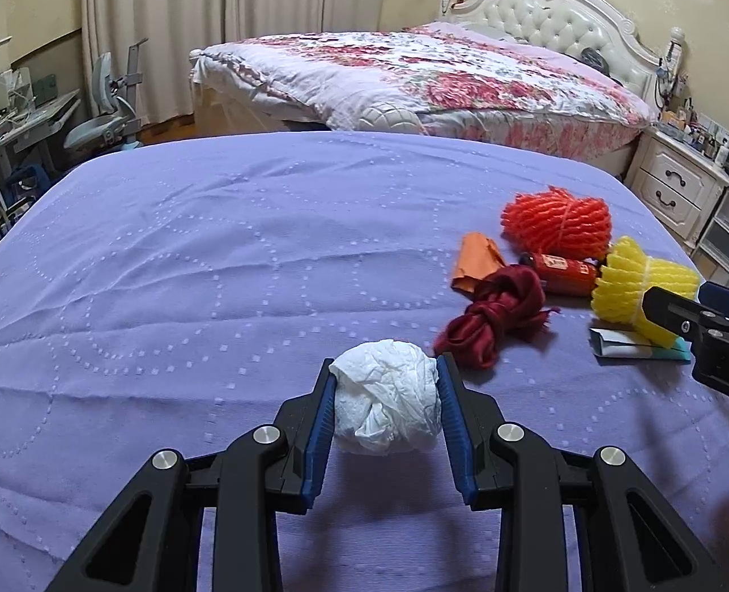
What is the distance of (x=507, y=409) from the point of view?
0.148m

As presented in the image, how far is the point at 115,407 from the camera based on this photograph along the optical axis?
13.6cm

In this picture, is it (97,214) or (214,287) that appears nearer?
(214,287)

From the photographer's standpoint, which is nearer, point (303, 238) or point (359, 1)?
point (303, 238)

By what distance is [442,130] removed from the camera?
53.5 centimetres

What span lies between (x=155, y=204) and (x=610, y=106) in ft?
4.741

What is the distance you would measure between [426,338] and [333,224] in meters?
0.112

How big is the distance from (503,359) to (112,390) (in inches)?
8.14

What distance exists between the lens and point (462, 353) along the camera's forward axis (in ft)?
0.511

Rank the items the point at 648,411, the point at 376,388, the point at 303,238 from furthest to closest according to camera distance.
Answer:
the point at 303,238 > the point at 648,411 > the point at 376,388

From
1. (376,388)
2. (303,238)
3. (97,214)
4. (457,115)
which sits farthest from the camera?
(457,115)

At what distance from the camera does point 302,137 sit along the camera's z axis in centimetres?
35.6

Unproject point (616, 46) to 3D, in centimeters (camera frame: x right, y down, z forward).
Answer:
(146.2, -146.9, 122.6)

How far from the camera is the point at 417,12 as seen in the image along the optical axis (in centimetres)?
233.8

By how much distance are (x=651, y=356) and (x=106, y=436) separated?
0.308m

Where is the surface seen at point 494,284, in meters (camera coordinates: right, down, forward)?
(0.069, -0.006, 0.176)

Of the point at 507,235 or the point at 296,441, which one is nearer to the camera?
the point at 296,441

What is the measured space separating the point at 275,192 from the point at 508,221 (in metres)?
0.186

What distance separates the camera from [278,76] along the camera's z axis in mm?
644

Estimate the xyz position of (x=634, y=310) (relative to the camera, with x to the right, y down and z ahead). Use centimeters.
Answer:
(15.5, 1.0, 15.7)

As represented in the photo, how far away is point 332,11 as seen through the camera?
7.049 ft

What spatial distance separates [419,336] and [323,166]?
0.670 ft

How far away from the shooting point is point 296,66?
0.635 meters
